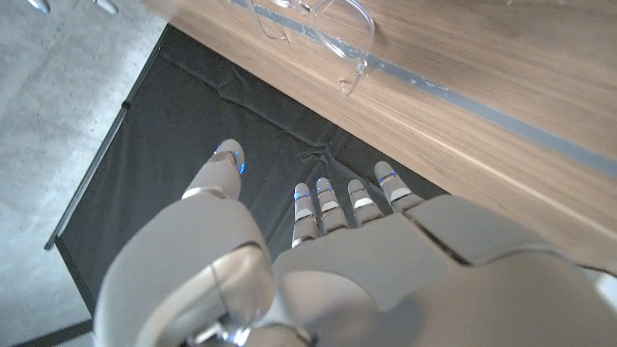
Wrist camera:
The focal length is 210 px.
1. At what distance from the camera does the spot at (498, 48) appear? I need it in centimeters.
Approx. 15.2cm
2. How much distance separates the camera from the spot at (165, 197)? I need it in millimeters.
Approx. 647mm
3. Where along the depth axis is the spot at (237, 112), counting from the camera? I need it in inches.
Approx. 24.2in
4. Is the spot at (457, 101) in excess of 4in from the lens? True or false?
True
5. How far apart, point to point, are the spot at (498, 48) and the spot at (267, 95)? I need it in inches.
Approx. 20.2in
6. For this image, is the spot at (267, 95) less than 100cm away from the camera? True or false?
True
